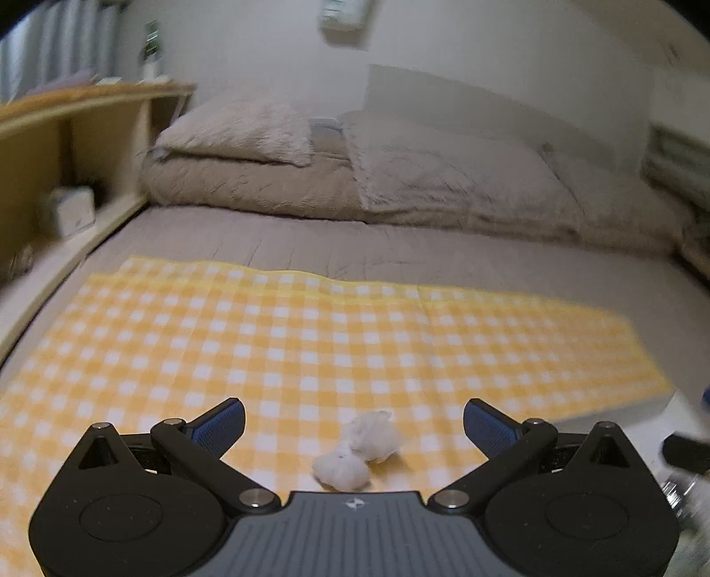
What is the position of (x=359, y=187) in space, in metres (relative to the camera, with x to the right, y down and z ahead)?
(0.011, -0.312, 0.705)

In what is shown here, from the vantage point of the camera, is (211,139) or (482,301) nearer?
(482,301)

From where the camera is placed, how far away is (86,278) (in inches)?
15.25

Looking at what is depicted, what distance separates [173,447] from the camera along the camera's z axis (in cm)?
7.5

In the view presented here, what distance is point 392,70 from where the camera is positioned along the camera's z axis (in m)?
0.820

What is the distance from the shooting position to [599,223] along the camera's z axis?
82.1 cm

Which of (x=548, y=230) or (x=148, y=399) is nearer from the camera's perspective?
(x=148, y=399)

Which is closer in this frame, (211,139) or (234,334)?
(234,334)

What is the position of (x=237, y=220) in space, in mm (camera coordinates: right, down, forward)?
(-245, -219, 640)

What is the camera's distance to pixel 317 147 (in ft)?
2.466

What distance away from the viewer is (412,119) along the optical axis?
0.932 metres

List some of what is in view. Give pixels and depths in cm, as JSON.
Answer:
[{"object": "yellow checked cloth", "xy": [311, 337], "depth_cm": 40.4}, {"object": "white cotton wad", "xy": [358, 448], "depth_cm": 25.7}]

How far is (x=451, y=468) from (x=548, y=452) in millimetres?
231

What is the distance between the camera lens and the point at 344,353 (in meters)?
0.390

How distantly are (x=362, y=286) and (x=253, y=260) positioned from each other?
0.604 ft

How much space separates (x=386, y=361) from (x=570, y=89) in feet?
4.398

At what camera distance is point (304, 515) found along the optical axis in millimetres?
57

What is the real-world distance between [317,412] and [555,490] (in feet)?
0.916
